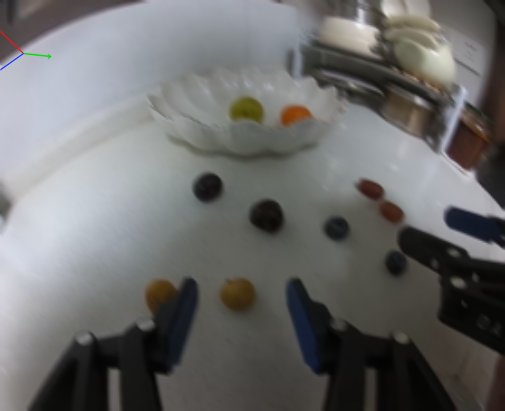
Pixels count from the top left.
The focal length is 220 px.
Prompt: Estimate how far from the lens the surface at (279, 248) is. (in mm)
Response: 178

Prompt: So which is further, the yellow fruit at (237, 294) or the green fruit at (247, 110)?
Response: green fruit

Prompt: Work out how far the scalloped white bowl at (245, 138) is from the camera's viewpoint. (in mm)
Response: 208

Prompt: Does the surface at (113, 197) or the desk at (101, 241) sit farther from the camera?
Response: surface at (113, 197)

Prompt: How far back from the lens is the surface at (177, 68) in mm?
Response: 359

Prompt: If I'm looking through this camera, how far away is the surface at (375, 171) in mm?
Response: 264

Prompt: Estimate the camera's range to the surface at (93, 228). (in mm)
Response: 188

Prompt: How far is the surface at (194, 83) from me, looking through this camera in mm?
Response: 349

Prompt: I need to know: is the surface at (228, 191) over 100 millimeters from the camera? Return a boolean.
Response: true

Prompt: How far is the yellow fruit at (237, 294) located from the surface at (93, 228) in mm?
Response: 174

